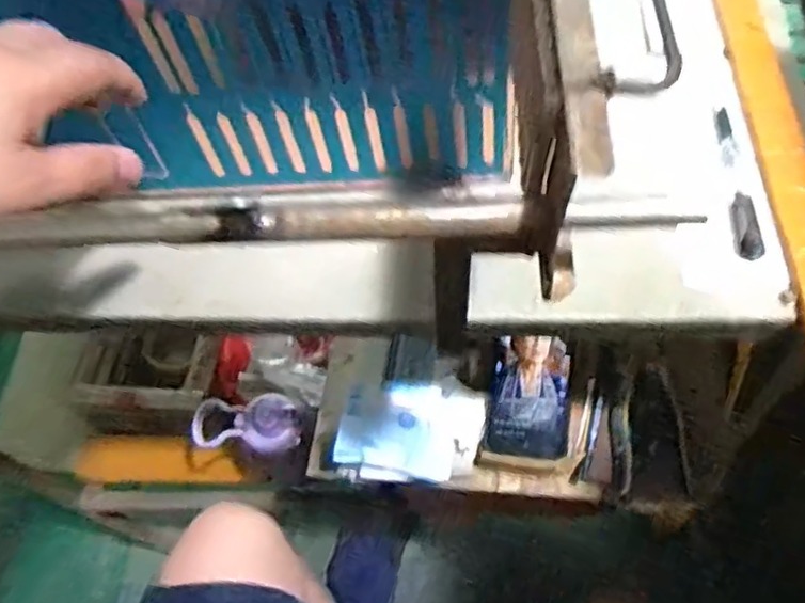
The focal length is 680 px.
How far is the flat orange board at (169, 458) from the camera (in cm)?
87.7
